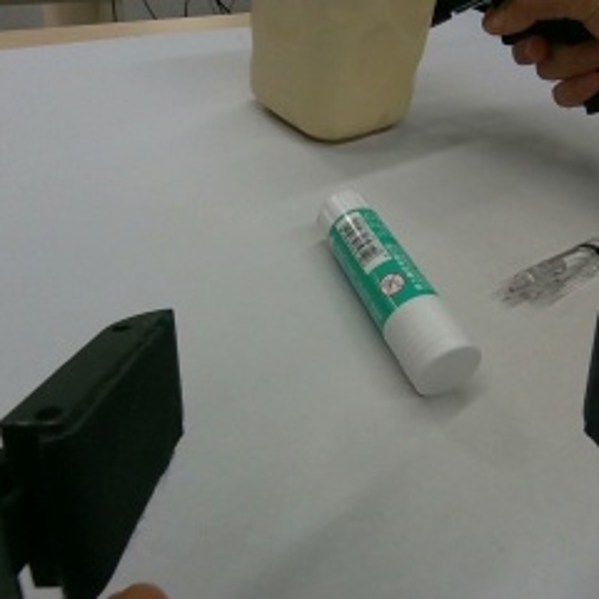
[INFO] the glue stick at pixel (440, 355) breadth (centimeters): 2
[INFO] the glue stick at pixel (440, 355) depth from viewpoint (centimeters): 18
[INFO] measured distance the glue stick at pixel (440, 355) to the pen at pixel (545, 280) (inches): 4
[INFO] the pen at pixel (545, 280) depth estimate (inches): 10
